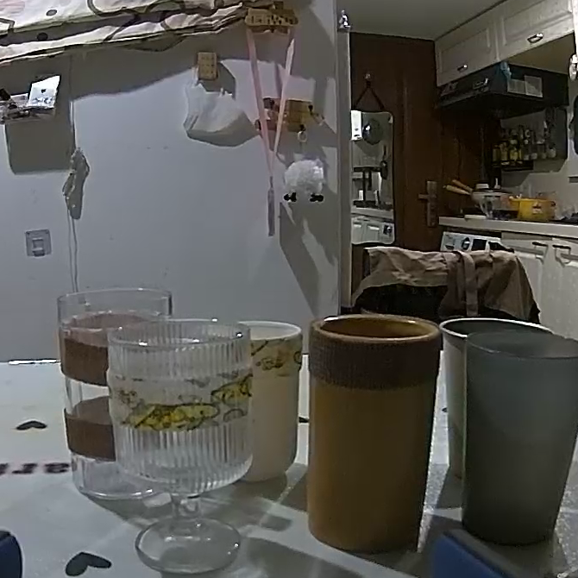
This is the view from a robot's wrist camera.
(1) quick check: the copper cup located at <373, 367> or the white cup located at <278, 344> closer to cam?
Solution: Looking at the copper cup located at <373, 367> and the white cup located at <278, 344>, the camera sits closer to the copper cup.
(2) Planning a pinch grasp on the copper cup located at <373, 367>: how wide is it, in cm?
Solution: The physical width of the copper cup located at <373, 367> comes out to 6.5 cm.
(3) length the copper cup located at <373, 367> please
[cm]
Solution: Taking its longest dimension, the copper cup located at <373, 367> measures about 13.5 cm.
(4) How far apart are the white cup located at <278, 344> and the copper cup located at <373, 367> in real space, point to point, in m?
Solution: In the real scene, the white cup located at <278, 344> and the copper cup located at <373, 367> are separated by 0.102 m, point to point.
